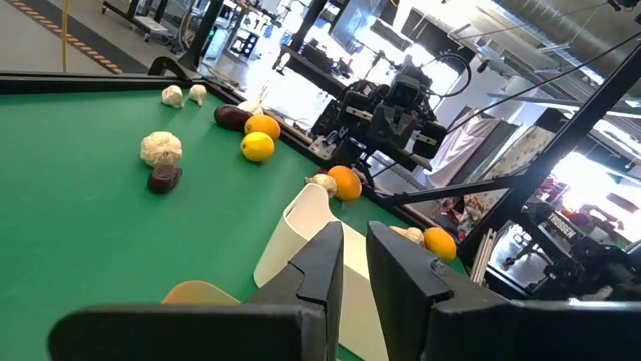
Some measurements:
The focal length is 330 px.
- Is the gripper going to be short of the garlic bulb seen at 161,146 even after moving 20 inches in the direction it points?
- no
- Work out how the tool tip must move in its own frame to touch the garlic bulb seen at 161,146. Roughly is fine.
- 0.20 meters to the left, 0.03 meters down and 0.27 meters forward
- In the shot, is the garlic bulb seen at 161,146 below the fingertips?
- no
